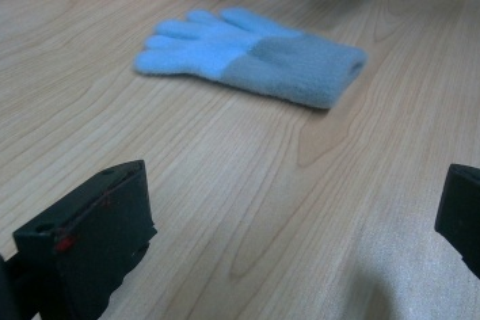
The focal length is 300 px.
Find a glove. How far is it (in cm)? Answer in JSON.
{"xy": [232, 49], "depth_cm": 17.7}
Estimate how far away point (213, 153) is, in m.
0.144
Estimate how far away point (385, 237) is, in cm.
12.1
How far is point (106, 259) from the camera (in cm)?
6.7
